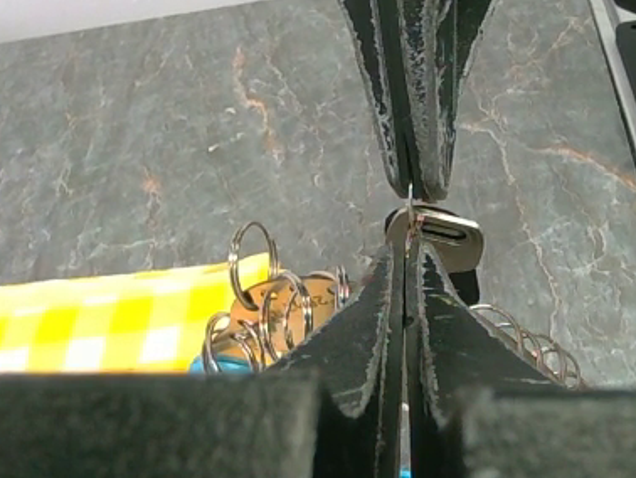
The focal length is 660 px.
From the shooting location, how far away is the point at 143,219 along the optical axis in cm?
52.3

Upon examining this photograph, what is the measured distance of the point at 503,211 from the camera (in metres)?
0.424

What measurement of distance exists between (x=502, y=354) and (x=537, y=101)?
0.436 metres

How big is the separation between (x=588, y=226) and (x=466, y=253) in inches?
10.44

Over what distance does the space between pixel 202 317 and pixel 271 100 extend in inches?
8.80

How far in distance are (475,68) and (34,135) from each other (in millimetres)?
410

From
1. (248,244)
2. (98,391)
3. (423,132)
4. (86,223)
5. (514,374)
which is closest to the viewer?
(98,391)

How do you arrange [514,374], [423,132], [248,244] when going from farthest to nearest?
1. [248,244]
2. [423,132]
3. [514,374]

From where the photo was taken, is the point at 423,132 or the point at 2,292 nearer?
the point at 423,132

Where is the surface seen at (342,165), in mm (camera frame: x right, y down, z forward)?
(19, -55, 497)

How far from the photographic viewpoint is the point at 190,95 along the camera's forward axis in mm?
617

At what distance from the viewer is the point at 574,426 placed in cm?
3.2

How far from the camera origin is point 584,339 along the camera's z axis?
13.85 inches

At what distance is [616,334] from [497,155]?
0.527 ft

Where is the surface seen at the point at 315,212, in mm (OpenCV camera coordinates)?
(-1, -19, 474)

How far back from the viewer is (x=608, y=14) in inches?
20.57

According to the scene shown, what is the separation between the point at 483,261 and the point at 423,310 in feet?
1.025

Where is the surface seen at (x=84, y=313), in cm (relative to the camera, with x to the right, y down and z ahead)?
(-15.2, 4.8, 46.8)

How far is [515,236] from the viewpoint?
410 mm

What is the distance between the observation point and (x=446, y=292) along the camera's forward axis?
0.113 meters

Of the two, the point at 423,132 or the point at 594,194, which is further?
the point at 594,194

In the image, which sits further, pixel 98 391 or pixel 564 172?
pixel 564 172

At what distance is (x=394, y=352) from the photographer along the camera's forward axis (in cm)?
9.2
